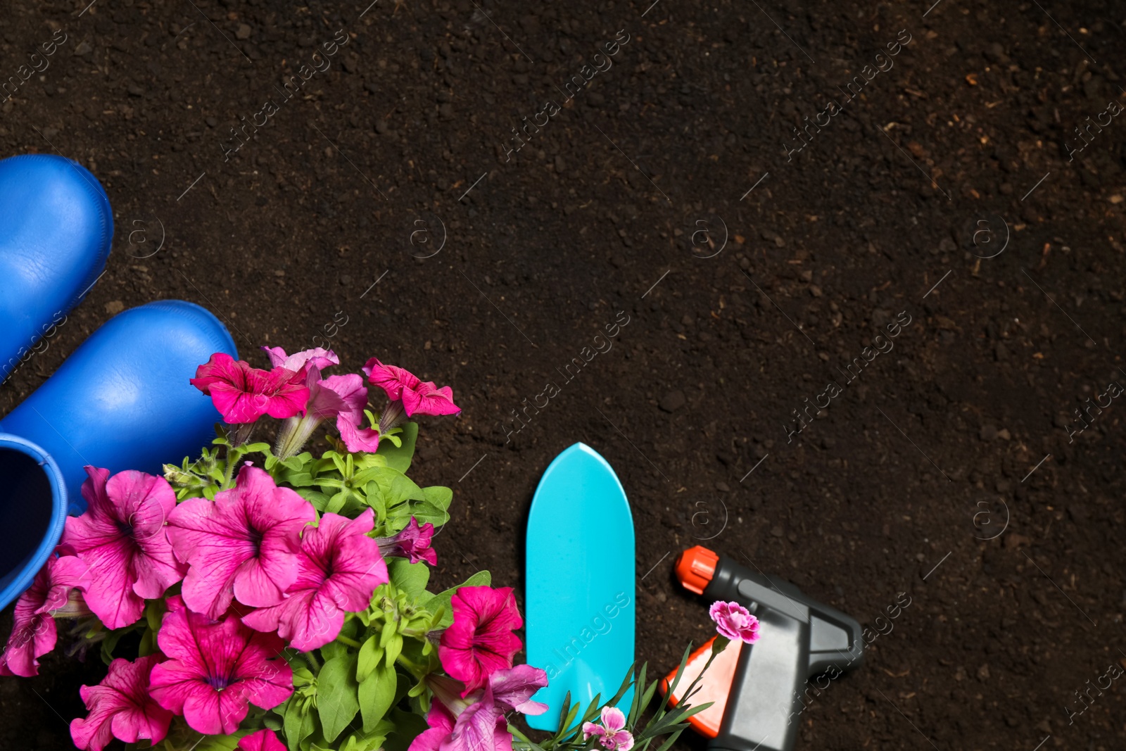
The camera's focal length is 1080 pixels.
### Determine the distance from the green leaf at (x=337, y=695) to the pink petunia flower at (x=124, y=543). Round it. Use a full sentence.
The distance from the green leaf at (x=337, y=695) to the pink petunia flower at (x=124, y=543) is 15 cm.

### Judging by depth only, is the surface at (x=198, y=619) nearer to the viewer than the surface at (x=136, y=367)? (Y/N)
Y.

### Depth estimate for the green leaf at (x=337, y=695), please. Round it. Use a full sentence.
The distance between the lens and the green leaf at (x=337, y=695) is 63 cm.

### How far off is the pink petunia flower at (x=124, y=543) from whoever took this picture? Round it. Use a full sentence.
The depth of the pink petunia flower at (x=124, y=543) is 59 cm.

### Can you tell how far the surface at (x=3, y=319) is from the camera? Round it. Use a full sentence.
As far as I can tell, the surface at (x=3, y=319) is 93 cm from the camera.

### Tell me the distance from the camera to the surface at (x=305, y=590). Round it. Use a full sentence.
In this image, the depth of the surface at (x=305, y=590) is roughly 56 cm.

